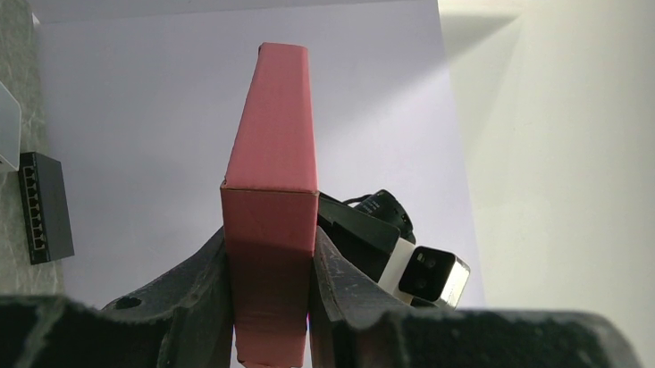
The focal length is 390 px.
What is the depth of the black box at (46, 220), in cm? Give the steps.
True span ≈ 15.8 cm
Opposite edges: (37, 152), (52, 260)
Span in pixels = √((52 - 37)² + (260 - 152)²) = 109 px
Depth = focal length × true span / span in pixels = 390 × 15.8 / 109 = 56.5 cm
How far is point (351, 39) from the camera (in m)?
0.89
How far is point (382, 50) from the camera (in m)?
0.90
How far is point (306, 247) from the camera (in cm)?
11.2
